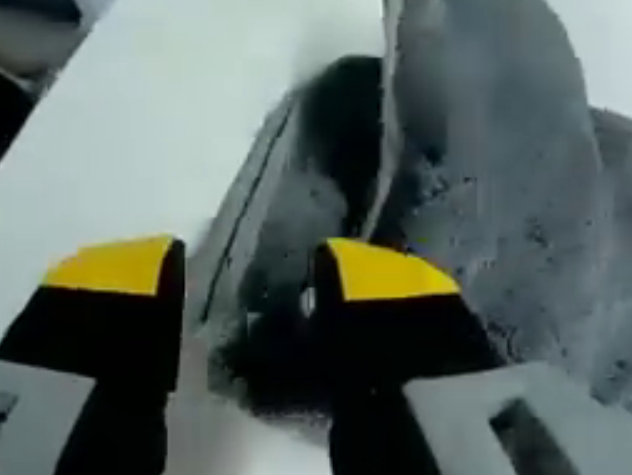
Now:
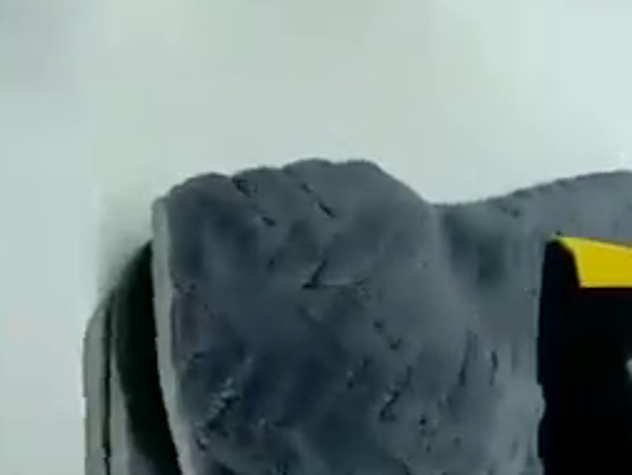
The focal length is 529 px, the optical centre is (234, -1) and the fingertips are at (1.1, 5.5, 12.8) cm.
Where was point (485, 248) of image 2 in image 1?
[614, 138]
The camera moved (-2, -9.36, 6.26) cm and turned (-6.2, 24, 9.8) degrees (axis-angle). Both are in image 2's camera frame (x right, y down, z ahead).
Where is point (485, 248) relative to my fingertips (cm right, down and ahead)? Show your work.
In image 1: (614, 138)
Lens distortion: too large to triangulate
Estimated depth ≈ 22.0 cm
Right of the camera ≈ 12.5 cm
Down from the camera ≈ 12.4 cm
Offset = (right, down, depth) - fingertips = (12.5, 12.4, 22.0) - (1.1, 5.5, 12.8) = (11.4, 6.9, 9.2) cm
Between the fingers? no
